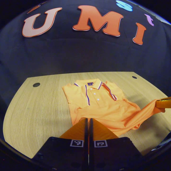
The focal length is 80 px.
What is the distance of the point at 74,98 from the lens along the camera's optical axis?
0.349 m

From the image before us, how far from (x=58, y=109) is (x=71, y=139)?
0.841 feet

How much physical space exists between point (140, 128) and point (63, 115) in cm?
32.1

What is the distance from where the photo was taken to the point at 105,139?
0.222ft

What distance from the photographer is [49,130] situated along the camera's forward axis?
204 millimetres

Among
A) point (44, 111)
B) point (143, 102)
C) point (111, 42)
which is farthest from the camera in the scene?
point (111, 42)

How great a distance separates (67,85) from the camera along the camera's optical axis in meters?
0.442

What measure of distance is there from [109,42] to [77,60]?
308 mm

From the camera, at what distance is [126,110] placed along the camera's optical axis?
28.3 cm

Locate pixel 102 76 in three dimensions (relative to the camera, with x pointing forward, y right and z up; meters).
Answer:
(0.605, 0.140, 0.085)

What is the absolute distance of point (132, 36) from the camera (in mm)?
430

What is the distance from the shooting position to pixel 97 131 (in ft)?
0.302

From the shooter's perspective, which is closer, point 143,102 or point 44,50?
point 143,102

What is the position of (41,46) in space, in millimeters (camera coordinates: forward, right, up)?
(406, -314, 311)

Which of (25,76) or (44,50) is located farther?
(25,76)

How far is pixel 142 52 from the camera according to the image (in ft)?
1.855

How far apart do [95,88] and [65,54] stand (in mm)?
358
